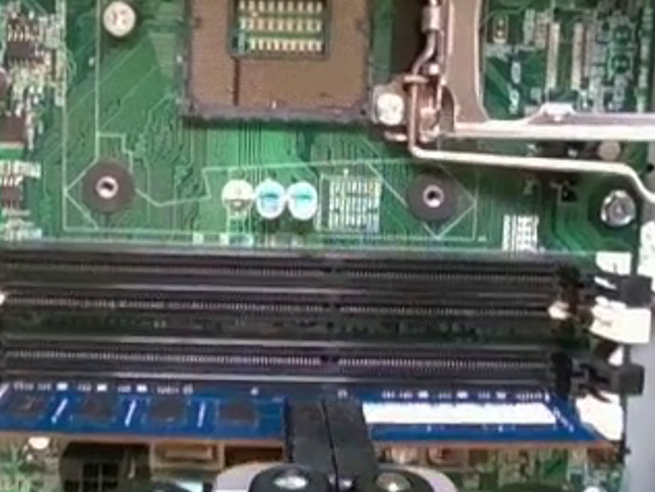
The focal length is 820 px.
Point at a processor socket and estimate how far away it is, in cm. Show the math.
Location: (274, 28)
Edges: (191, 25), (367, 25)
Size in pixels = 367 - 191 = 176 px
Physical size ~ 3.9 cm
Depth = focal length * physical size / size in pixels = 820 * 3.9 / 176 = 18.2 cm
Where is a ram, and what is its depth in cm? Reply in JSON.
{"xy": [121, 414], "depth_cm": 17.6}
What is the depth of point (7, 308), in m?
0.186
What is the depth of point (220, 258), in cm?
18.6
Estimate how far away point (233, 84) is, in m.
0.185
